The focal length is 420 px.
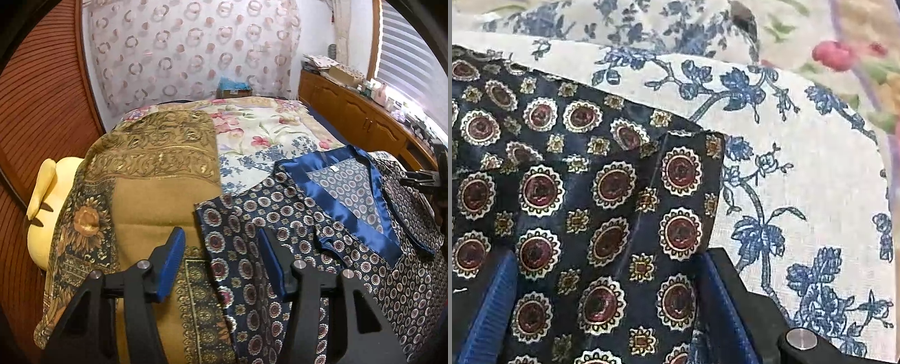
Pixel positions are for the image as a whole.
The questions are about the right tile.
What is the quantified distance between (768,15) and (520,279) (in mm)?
664

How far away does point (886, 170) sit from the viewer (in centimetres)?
50.6

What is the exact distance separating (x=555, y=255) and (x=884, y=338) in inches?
4.32

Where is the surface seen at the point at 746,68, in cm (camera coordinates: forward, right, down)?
(18.1, 3.2, -4.9)

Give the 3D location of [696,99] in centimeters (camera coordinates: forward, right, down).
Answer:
(17.1, 0.9, -3.4)

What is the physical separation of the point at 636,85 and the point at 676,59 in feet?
0.08

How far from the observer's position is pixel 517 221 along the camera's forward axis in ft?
0.40

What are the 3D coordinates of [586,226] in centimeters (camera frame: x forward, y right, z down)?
(11.9, -2.5, 1.3)

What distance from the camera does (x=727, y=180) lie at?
0.15 metres

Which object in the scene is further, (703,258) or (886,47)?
(886,47)

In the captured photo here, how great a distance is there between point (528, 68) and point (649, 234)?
0.316ft

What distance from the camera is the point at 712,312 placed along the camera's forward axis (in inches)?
4.07

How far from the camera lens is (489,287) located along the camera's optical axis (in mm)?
89

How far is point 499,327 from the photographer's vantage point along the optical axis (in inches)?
3.57

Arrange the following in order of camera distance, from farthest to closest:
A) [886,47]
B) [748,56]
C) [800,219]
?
[886,47] > [748,56] > [800,219]

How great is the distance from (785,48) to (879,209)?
525 mm

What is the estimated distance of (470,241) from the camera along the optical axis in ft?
0.39

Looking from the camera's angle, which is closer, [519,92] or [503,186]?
[503,186]

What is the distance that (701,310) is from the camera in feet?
0.37

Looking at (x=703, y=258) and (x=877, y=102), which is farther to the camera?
(x=877, y=102)

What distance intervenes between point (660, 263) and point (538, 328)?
0.123 feet

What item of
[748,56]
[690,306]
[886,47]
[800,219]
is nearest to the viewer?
[690,306]

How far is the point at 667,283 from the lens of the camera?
110 mm
